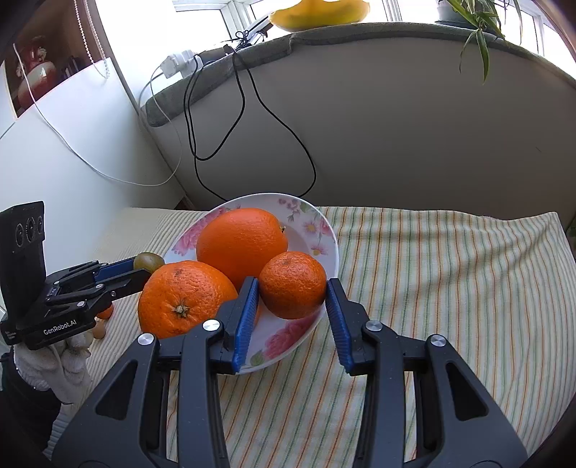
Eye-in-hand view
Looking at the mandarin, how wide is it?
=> 1.4in
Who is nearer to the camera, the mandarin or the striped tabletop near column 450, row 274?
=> the mandarin
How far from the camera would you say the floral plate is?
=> 7.0in
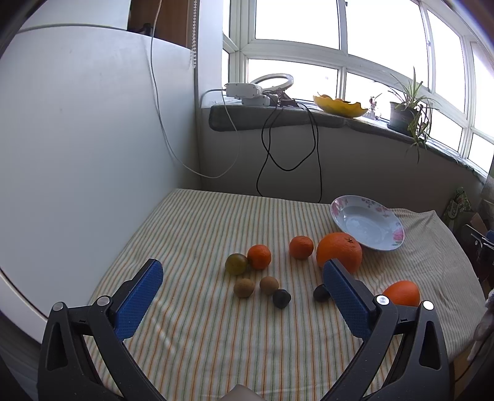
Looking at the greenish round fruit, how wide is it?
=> 1.3in
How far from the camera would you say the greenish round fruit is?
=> 10.3in
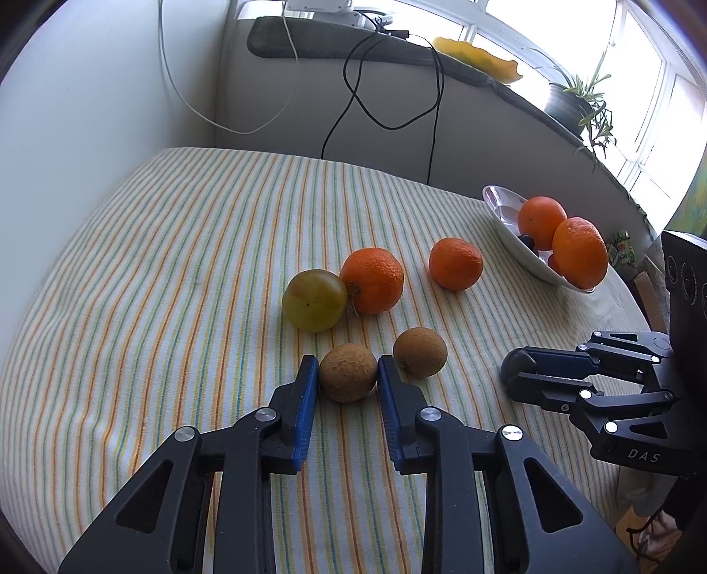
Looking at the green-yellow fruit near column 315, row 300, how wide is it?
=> 1.2in
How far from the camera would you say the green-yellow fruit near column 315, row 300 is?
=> 5.1in
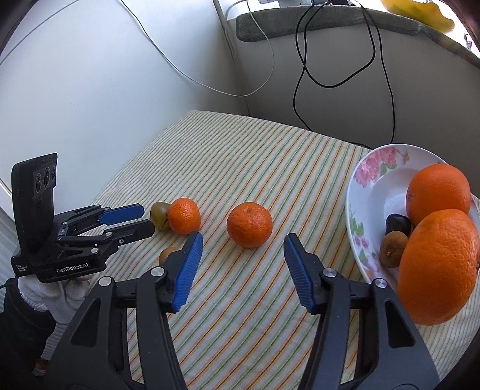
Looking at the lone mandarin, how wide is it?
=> 1.5in
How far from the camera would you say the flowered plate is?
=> 5.7in
